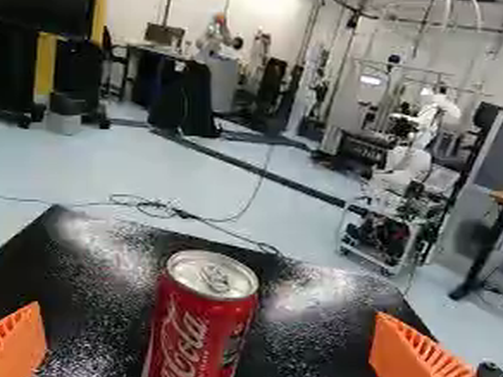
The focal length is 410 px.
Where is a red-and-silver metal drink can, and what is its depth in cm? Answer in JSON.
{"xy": [197, 341], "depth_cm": 25.9}
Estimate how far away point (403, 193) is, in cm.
267.2
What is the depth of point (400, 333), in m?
0.162
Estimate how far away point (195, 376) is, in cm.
26.8
